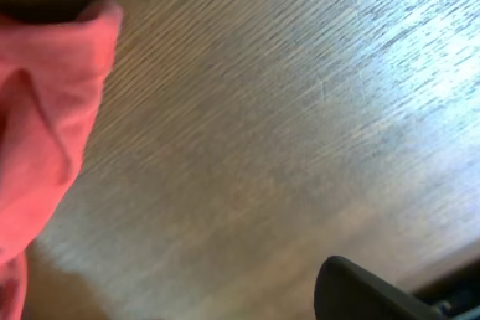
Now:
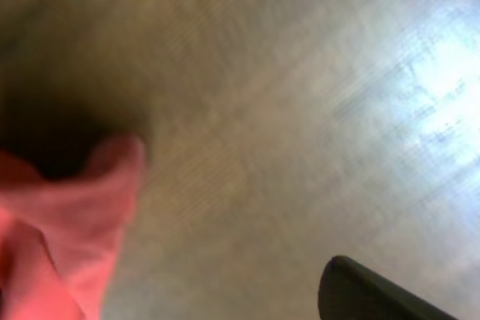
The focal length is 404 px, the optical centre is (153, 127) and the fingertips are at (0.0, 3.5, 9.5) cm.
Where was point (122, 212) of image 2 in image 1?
[104, 62]
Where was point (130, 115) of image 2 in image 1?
out of view
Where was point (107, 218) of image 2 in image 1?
[91, 66]
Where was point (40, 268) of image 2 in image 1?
[29, 118]
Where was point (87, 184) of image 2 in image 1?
[76, 32]
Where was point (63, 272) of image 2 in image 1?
[51, 118]
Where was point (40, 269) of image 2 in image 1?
[29, 119]
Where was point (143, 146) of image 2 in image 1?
[121, 9]
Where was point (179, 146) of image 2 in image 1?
[152, 13]
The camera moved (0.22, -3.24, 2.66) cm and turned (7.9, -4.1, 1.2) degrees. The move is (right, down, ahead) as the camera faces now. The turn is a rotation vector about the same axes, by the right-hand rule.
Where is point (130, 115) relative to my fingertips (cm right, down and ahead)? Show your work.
Same point in image 1: out of view, so can't triangulate
Estimated depth ≈ 15.1 cm
Right of the camera = (x - centre x) · depth / focal length = (130 - 153) · 15.1 / 404 = -0.9 cm
Down from the camera = (y - centre y) · depth / focal length = (115 - 127) · 15.1 / 404 = -0.4 cm
From the fingertips = (right, down, depth) - fingertips = (-0.9, -0.4, 15.1) - (0.0, 3.5, 9.5) = (-0.9, -3.9, 5.6) cm
If I closed now, would that point be between the fingertips? no
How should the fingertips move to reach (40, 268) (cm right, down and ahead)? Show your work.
Same point in image 1: (29, 118)
Lens distortion: small
With the camera's turn undone = (29, 118) rotated by (-7.9, 4.1, -1.2) degrees = (60, 176)
Disparity in y = 176 - 268 = -92 px
Pixels from centre = 176 - 127 = 49 px
Depth = (focal length · move down - pixels from centre · move ahead) / disparity = (404 · (-3.24) - 49 · 2.66) / (-92) = (-1308.96 - 130.34) / (-92) = -1439.3 / (-92) = 15.6 cm
Right of the camera = (x - centre x) · depth / focal length = (40 - 153) · 15.6 / 404 = -4.4 cm
Down from the camera = (y - centre y) · depth / focal length = (268 - 127) · 15.6 / 404 = 5.4 cm
From the fingertips = (right, down, depth) - fingertips = (-4.4, 5.4, 15.6) - (0.0, 3.5, 9.5) = (-4.4, 1.9, 6.1) cm
If I closed now, would that point be between the fingertips? no
